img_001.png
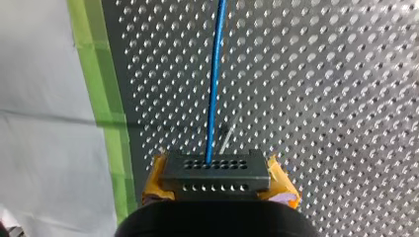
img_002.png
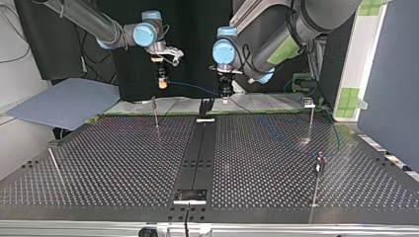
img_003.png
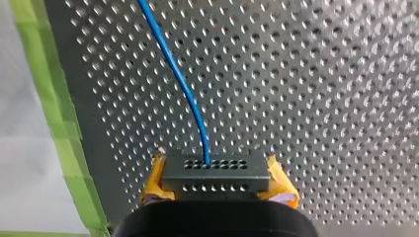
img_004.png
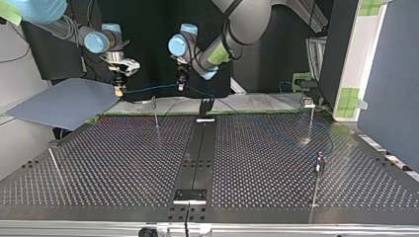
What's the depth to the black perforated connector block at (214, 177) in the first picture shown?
I'd say 4.4 inches.

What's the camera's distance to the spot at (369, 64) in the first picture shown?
Looks like 12.9 inches.

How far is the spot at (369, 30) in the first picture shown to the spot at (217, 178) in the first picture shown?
Straight line: 11.3 inches.

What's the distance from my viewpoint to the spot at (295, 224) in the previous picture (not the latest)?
It's about 3.1 inches away.

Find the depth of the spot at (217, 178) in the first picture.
It's 4.4 inches away.

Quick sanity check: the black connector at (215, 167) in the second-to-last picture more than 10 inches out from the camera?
no

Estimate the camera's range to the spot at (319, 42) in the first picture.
I'd estimate 13.0 inches.

